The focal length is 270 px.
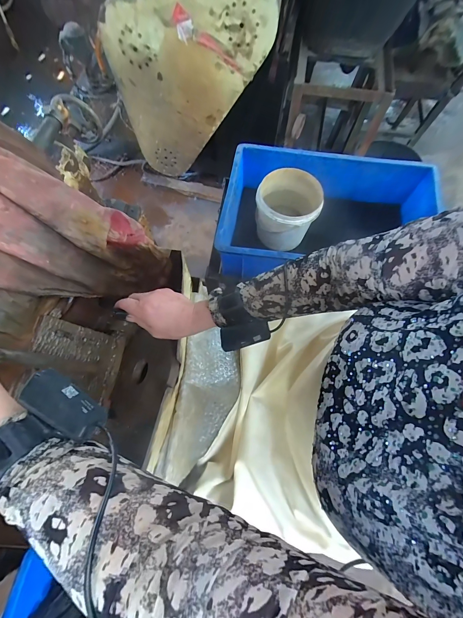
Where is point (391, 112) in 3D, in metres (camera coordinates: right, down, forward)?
(1.187, -1.453, 1.971)

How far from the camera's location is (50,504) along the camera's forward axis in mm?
184

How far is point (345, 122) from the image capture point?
175.1 cm

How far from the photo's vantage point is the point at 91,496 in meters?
0.188

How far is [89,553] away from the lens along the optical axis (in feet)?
0.542

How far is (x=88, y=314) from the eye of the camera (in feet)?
2.093

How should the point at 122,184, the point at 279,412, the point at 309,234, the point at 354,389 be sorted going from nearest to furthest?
the point at 354,389
the point at 279,412
the point at 309,234
the point at 122,184

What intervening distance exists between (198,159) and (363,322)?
4.751ft

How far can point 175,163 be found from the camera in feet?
4.564

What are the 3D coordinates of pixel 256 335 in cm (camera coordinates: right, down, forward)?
(3.6, 3.8, 38.0)

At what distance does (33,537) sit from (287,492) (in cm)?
39.6

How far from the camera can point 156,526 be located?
18.1 cm

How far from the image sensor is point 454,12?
1127mm

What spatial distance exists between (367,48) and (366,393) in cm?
153.7

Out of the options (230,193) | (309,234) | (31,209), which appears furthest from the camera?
(309,234)

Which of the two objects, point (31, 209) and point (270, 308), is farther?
point (31, 209)

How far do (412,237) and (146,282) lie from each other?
0.514m

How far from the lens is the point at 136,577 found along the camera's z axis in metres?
0.159

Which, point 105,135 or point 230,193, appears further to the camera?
point 105,135

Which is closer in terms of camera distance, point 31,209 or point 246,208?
point 31,209

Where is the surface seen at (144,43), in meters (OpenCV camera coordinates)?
(-0.302, -0.924, 0.926)

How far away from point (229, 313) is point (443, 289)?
9.73 inches

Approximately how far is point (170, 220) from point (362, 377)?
5.120ft
